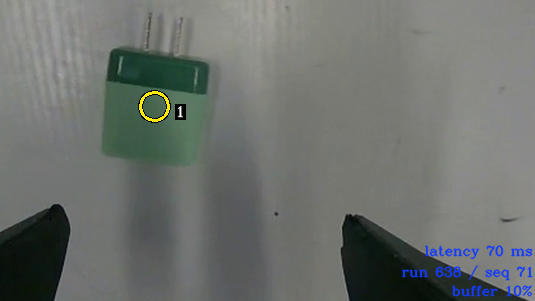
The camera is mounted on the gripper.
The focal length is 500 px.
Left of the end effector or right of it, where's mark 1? left
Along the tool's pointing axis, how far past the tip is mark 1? 2.7 inches
